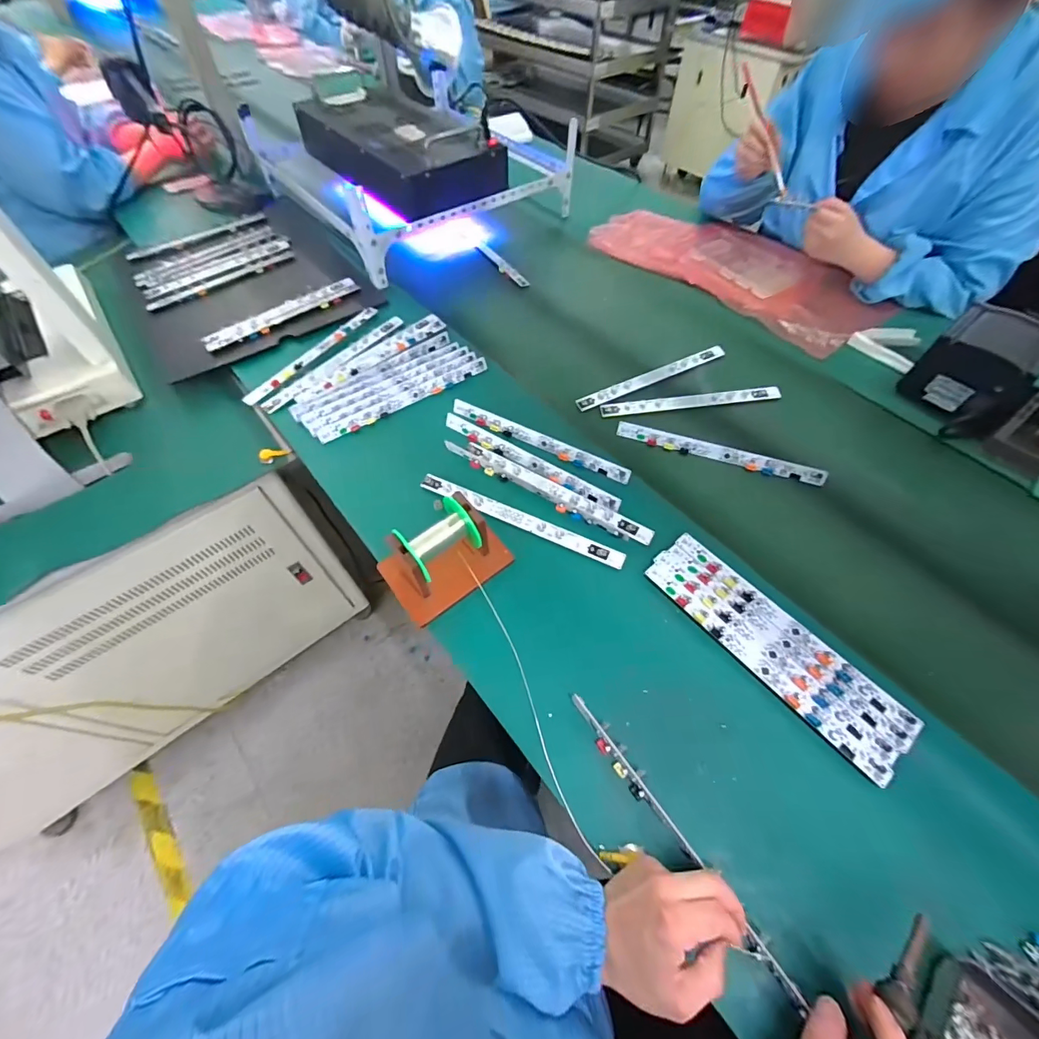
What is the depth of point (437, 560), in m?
0.457
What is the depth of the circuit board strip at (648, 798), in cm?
39.2
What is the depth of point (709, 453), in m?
0.632
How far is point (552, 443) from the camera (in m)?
0.644
